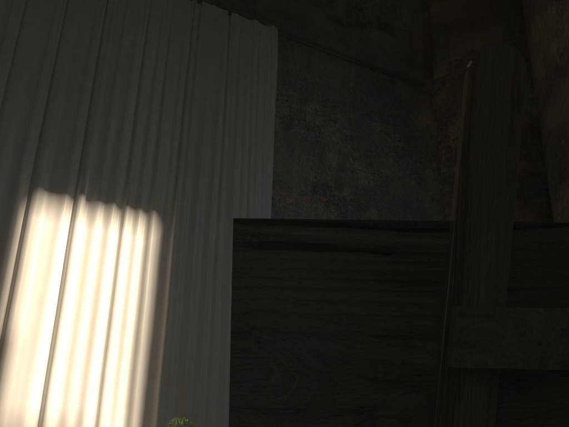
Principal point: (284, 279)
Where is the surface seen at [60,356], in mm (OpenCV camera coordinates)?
(-2914, 1001, 6347)

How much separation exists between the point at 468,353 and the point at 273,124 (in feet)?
29.1

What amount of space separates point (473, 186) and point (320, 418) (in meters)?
0.23

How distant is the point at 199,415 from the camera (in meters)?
6.90

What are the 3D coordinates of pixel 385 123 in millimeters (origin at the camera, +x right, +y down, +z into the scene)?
(2113, -3257, 10175)

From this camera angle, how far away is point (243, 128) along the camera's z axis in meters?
8.45

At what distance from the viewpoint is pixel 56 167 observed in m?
6.98

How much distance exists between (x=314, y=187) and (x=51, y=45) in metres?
4.75

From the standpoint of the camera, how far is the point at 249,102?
8696mm

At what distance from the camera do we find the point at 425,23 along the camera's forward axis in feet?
38.0

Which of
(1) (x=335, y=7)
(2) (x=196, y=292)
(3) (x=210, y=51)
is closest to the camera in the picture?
(2) (x=196, y=292)

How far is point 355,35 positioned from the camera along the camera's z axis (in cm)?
1046

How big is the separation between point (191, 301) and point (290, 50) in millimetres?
5568

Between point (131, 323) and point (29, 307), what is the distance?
4.30 ft

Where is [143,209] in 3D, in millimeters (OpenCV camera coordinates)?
(-2131, -1050, 7360)

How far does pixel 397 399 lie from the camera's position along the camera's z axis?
1.31 ft

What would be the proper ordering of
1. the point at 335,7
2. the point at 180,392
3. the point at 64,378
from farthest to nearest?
the point at 335,7, the point at 180,392, the point at 64,378

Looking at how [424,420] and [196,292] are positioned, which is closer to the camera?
[424,420]

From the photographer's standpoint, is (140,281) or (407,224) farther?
(140,281)

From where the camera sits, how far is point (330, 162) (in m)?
9.30

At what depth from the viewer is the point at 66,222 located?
6872 mm

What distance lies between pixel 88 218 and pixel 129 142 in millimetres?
1430

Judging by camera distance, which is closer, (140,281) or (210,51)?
(140,281)
